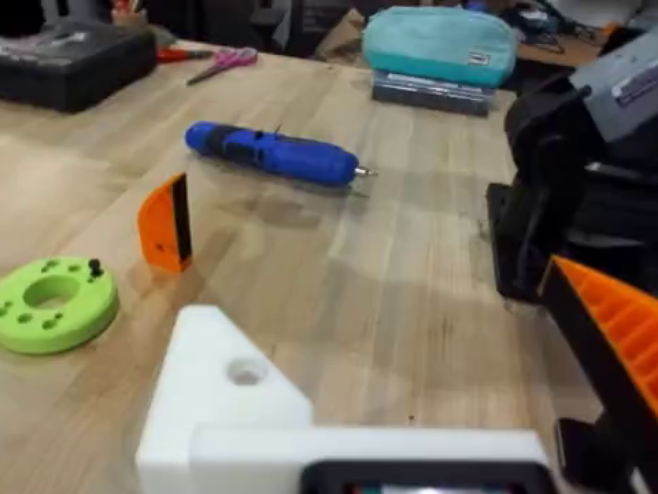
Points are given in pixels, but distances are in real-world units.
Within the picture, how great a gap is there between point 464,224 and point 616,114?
0.579 ft

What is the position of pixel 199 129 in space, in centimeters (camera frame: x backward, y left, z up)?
(-58.1, 15.2, 13.7)

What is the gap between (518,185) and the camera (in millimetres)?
470

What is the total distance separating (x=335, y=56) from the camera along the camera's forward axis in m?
1.532

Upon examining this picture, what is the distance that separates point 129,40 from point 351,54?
34.91 inches

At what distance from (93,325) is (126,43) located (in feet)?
1.806

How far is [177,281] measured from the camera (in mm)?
417

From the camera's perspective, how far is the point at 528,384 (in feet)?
1.199

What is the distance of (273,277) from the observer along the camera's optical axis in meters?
0.432

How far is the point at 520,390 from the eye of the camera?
1.181 feet

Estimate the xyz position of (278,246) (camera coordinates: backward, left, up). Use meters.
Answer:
(-0.470, 0.047, 0.001)

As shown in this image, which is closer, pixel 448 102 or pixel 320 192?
pixel 320 192

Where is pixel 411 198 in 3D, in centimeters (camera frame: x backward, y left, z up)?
(-56.8, -9.3, 5.5)

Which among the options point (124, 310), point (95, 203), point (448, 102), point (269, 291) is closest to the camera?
point (124, 310)

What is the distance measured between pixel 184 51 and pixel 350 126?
37.2 cm

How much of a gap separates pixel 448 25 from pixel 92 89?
1.725 feet

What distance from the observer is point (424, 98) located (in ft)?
2.565

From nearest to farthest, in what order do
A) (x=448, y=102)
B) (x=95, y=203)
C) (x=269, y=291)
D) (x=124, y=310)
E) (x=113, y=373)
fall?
(x=113, y=373) < (x=124, y=310) < (x=269, y=291) < (x=95, y=203) < (x=448, y=102)

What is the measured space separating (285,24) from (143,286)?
1.493m

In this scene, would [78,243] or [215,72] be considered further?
[215,72]

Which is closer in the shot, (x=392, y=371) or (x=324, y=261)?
(x=392, y=371)

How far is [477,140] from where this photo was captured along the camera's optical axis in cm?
71.3

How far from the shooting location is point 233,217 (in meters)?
0.500
